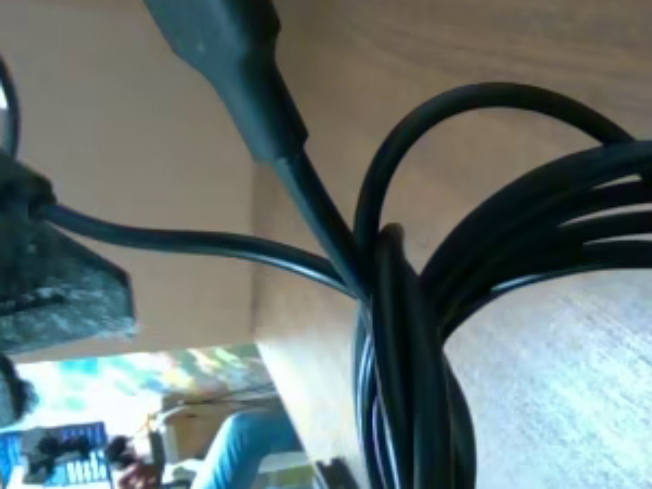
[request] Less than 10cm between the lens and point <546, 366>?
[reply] No
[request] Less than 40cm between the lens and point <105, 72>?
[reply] No
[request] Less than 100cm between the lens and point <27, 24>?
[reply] Yes
